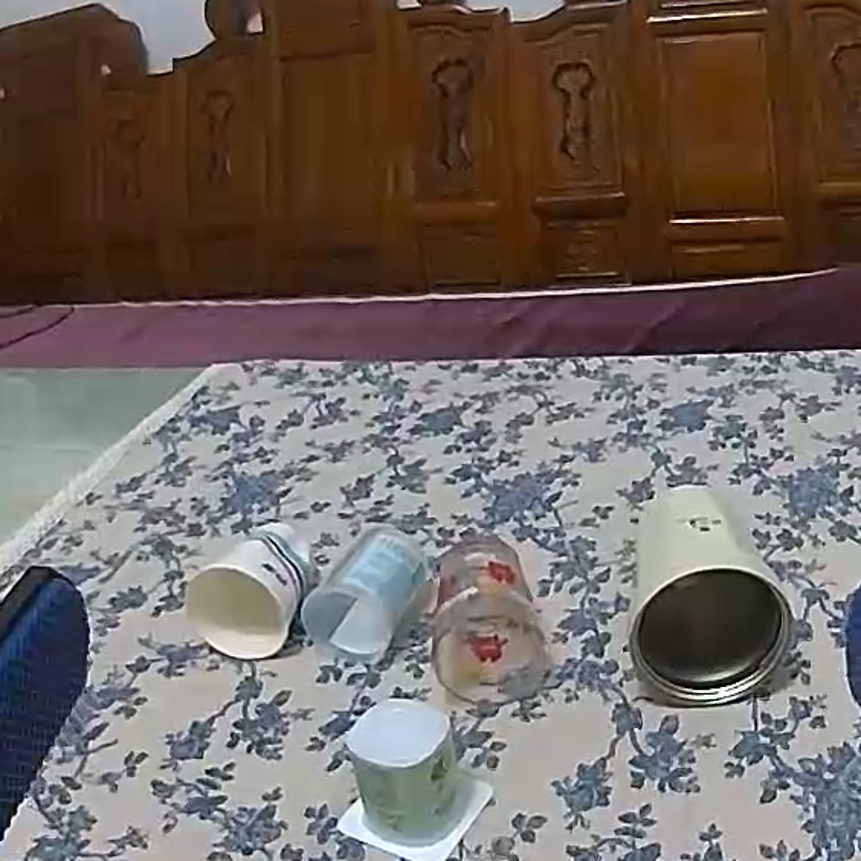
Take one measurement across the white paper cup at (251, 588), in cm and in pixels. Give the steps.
True size ≈ 6.7 cm
Opposite edges: (225, 551), (286, 637)
Size in the image = sqrt((286 - 225)^2 + (637 - 551)^2) = 105 px
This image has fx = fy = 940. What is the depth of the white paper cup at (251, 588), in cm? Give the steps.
Depth = focal length * true size / size in the image = 940 * 6.7 / 105 = 60.0 cm
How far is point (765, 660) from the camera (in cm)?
48.3
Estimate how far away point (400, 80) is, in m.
1.690
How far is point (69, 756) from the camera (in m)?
0.486
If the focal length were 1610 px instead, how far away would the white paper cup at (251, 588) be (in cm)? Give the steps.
Depth = focal length * true size / size in the image = 1610 * 6.7 / 105 = 102.7 cm
